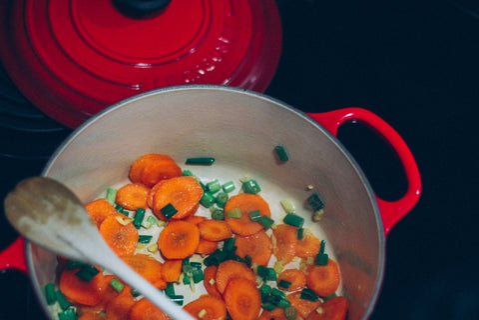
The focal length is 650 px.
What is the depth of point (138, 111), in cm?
42.8
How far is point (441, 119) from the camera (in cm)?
49.7
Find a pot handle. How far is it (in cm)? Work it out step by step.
Location: (398, 147)
Edges: (346, 108), (412, 207)
Size in the image = √((412 - 346)² + (207 - 108)²) = 119 px
Actual size ≈ 7.7 cm
Depth = focal length · actual size / size in the image = 650 · 7.7 / 119 = 42.1 cm
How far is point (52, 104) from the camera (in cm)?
42.2
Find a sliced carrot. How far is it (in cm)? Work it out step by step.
Location: (154, 169)
Edges: (130, 171), (179, 166)
Size in the image = √((179 - 130)² + (171 - 166)²) = 49 px
Actual size ≈ 3.5 cm
Depth = focal length · actual size / size in the image = 650 · 3.5 / 49 = 46.4 cm
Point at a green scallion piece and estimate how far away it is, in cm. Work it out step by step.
Location: (201, 161)
Edges: (186, 161), (214, 161)
Size in the image = 214 - 186 = 28 px
Actual size ≈ 2.1 cm
Depth = focal length · actual size / size in the image = 650 · 2.1 / 28 = 48.8 cm
